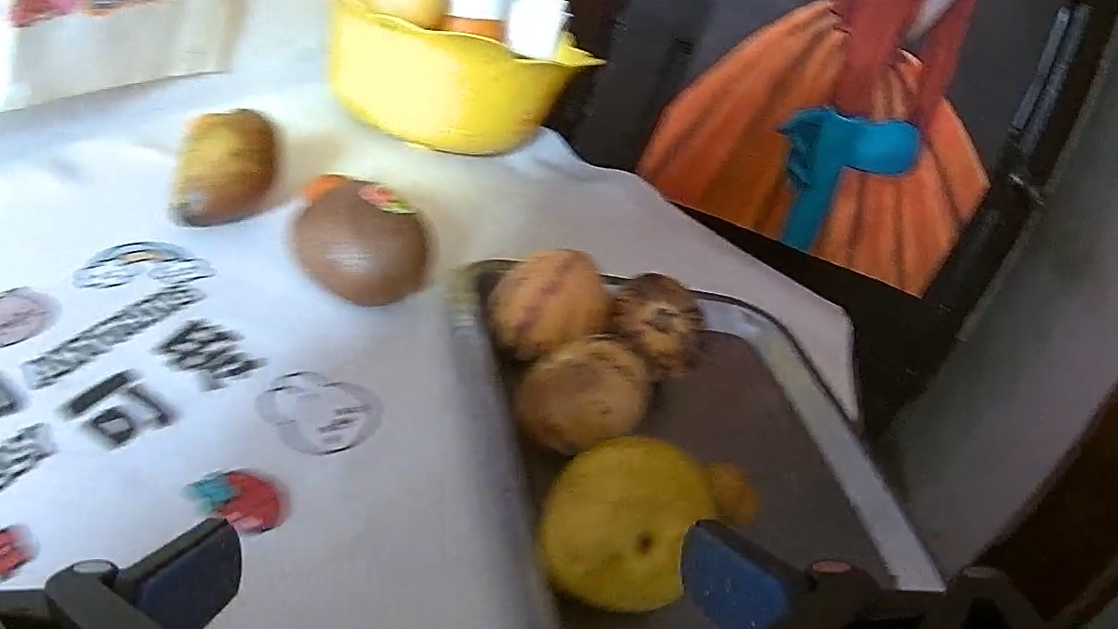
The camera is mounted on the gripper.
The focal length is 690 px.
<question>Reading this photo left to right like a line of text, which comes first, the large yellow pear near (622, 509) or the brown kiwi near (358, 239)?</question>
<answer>the brown kiwi</answer>
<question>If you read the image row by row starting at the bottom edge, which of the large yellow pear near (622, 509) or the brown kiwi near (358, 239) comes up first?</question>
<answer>the large yellow pear</answer>
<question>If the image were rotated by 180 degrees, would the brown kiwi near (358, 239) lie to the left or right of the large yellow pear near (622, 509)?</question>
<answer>right</answer>
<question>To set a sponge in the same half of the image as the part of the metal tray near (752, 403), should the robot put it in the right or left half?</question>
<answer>right</answer>
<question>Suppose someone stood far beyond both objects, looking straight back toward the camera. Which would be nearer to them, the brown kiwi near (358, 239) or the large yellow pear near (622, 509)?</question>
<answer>the brown kiwi</answer>
